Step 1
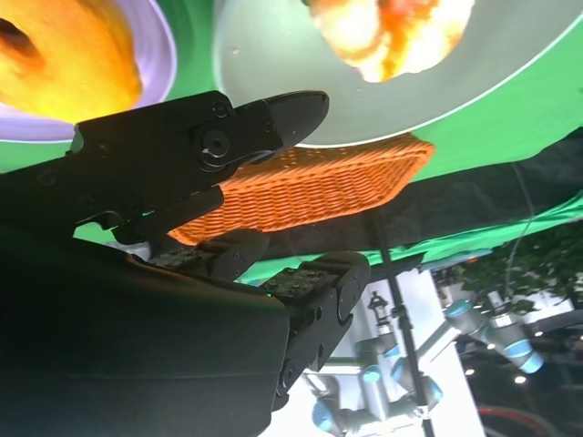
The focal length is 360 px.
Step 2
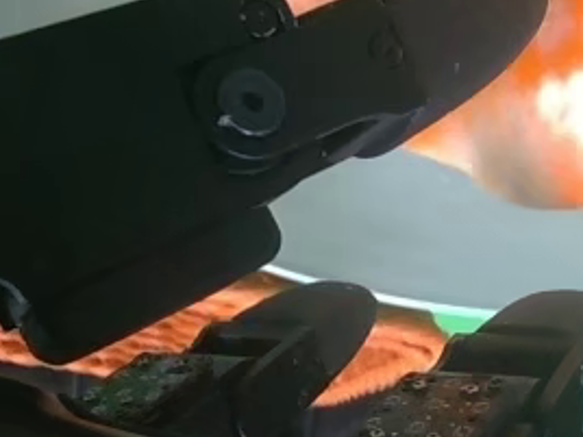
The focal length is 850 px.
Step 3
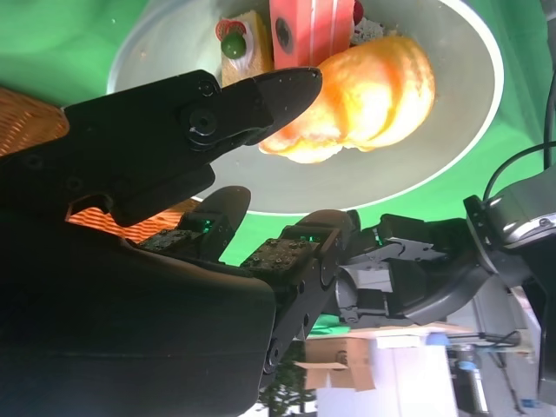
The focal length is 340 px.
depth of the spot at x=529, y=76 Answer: The depth is 27.3 cm.
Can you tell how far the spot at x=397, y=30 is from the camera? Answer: It's roughly 18.5 cm from the lens.
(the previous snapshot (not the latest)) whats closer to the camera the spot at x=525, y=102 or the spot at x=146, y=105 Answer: Should be the spot at x=146, y=105.
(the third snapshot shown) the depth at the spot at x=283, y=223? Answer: Somewhere near 54.5 cm.
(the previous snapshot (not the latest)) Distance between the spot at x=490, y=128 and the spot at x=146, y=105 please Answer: The distance is about 8.3 cm.
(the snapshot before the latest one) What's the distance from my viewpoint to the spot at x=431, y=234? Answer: Maybe 24.9 cm.
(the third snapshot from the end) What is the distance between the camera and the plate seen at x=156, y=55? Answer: Approximately 24.5 cm.
